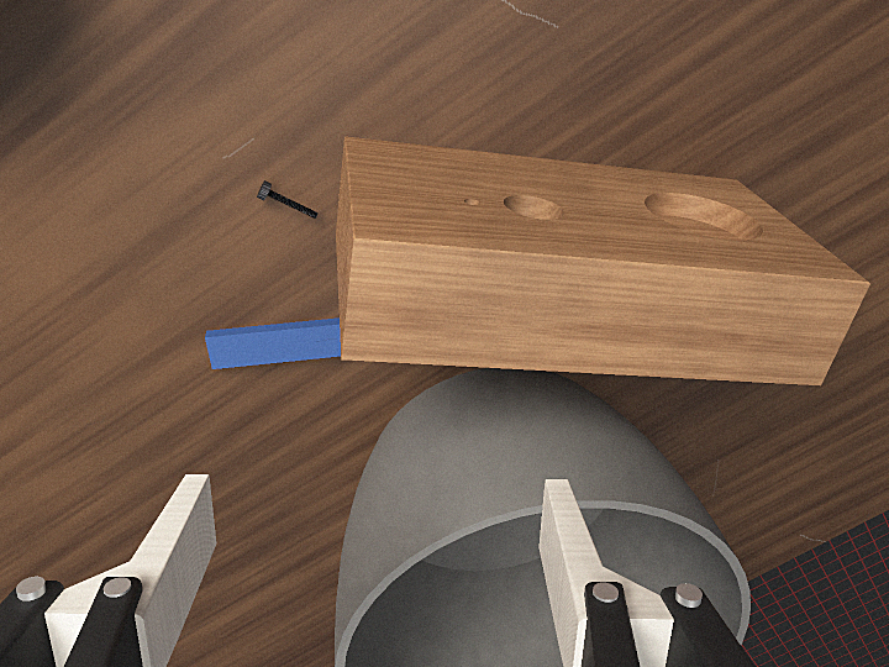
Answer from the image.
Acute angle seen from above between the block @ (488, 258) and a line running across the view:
9 degrees
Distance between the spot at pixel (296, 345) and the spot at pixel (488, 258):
13.5 cm
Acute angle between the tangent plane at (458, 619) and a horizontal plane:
76 degrees
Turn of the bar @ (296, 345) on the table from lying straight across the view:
2 degrees
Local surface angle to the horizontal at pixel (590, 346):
0 degrees
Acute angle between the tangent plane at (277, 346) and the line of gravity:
90 degrees
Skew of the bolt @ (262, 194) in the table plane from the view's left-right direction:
31 degrees
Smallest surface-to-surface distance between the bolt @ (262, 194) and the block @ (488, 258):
0.8 cm
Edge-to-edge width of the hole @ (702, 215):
4.2 cm
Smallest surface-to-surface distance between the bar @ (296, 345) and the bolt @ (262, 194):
4.8 cm
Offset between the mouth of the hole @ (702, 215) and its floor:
0.9 cm
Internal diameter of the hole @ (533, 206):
2.1 cm
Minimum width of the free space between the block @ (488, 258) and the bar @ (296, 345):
3.6 cm
